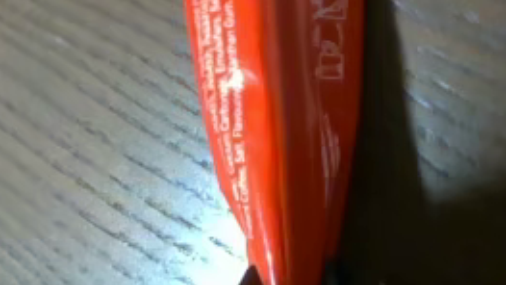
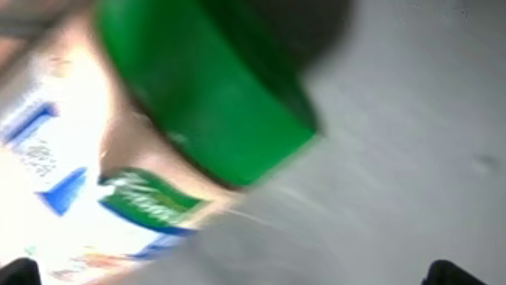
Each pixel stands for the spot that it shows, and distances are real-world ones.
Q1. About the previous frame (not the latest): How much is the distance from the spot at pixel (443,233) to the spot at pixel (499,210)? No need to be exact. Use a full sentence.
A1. The vector from the spot at pixel (443,233) to the spot at pixel (499,210) has a length of 1cm.

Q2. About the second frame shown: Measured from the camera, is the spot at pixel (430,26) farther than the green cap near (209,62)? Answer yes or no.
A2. yes

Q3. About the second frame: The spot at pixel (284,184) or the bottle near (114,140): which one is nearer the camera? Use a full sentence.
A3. Out of the spot at pixel (284,184) and the bottle near (114,140), closest to the camera is the bottle near (114,140).

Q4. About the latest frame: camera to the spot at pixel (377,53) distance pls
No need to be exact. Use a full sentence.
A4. The camera sees the spot at pixel (377,53) at a depth of 16cm.

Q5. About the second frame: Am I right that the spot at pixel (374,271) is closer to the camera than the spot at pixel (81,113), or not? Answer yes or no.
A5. no

